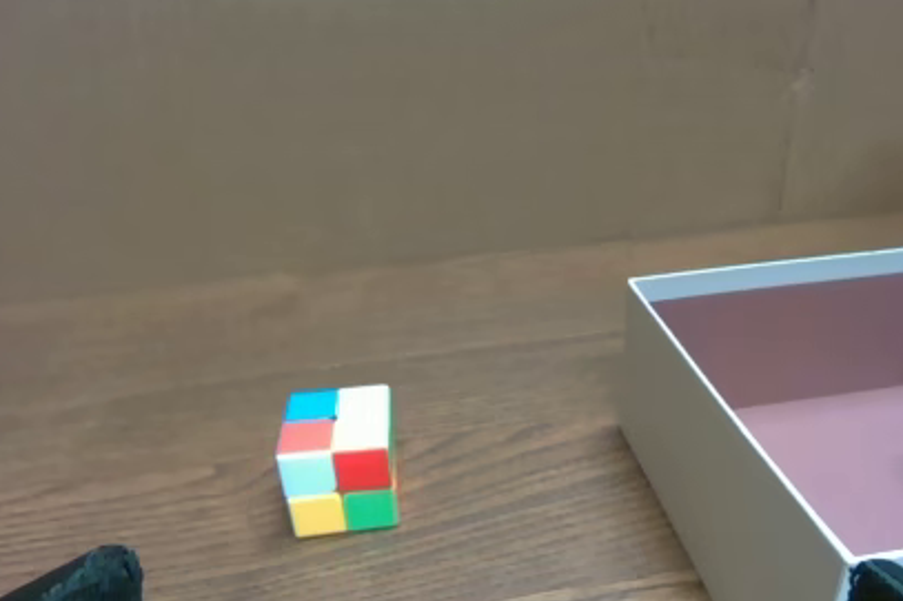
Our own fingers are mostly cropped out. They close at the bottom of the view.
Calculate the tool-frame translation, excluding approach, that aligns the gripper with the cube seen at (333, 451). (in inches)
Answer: In the tool frame, pointing the fingers straight at the cube seen at (333, 451) calls for a shift of 2.8 in left and 4.5 in down.
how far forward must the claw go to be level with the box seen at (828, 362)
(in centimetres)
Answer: The axial distance from the jaws to the box seen at (828, 362) is 29.0 cm.
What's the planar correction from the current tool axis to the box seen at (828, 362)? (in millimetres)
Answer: The sideways and vertical offset from the gripper's axis to the box seen at (828, 362) is 190 mm right and 126 mm down.
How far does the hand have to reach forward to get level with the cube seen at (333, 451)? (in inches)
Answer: The cube seen at (333, 451) lies ahead of the gripper tips, along the gripper axis, by 7.4 in.
